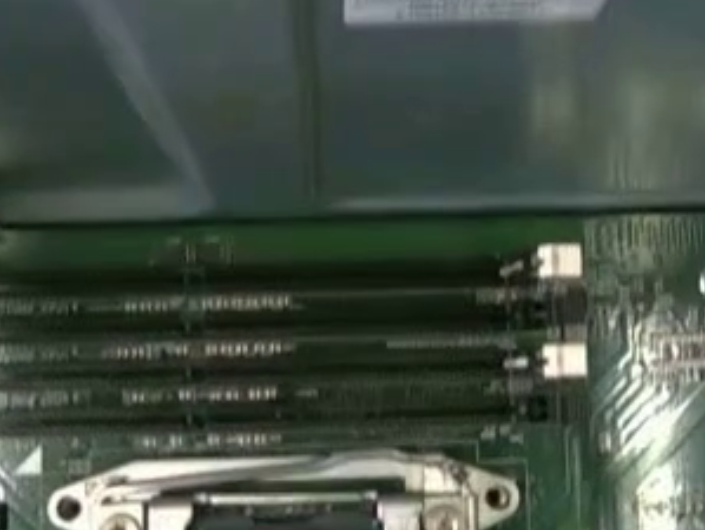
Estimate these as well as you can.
Depth to the surface at x=328, y=74, please.
[A] 200 millimeters
[B] 131 millimeters
B
So how far away from us is the surface at x=394, y=484 in this picture?
[A] 439 millimeters
[B] 200 millimeters
B
how far away is the surface at x=508, y=267 from the camera in this shot
[A] 115 millimeters
[B] 63 millimeters
[C] 208 millimeters
[D] 379 millimeters
C
i need the depth for the surface at x=20, y=462
[A] 201 millimeters
[B] 103 millimeters
A
Estimate the distance between the camera and the surface at x=526, y=328.
[A] 202 millimeters
[B] 385 millimeters
[C] 734 millimeters
[D] 106 millimeters
A
Can you estimate how far the surface at x=394, y=484 is from the surface at x=20, y=462?
[A] 40 millimeters
[B] 82 millimeters
B
What distance is there between the surface at x=508, y=267 and the surface at x=328, y=74?
[A] 46 millimeters
[B] 23 millimeters
[C] 90 millimeters
C
